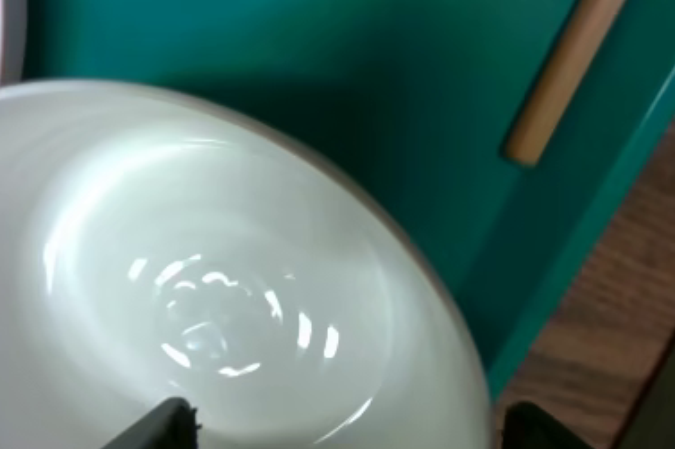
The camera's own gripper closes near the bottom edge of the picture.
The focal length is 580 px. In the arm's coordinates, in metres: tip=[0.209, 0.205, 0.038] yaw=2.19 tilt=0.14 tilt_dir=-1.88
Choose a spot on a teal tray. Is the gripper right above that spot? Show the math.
Teal tray: at (362, 15)
Where the gripper would land: (364, 309)
Gap right in the picture ≈ -0.002 m
Gap up in the picture ≈ 0.065 m
Picture right, in the arm's axes = (cos(yaw), sin(yaw)) = (cos(2.19), sin(2.19)) = (-0.580, 0.814)
Picture up, in the arm's axes = (-sin(yaw), cos(yaw)) = (-0.814, -0.580)
Move = gap right * picture right + gap up * picture up = -0.002 * (-0.580, 0.814) + 0.065 * (-0.814, -0.580) = (-0.052, -0.039) m
Target = tip + move = (0.209, 0.205) + (-0.052, -0.039) = (0.157, 0.166) m
Length of the move = sqrt((-0.052)^2 + (-0.039)^2) = 0.065 m
Lined up (within 0.02 m)? 0.065 >= 0.02, so no
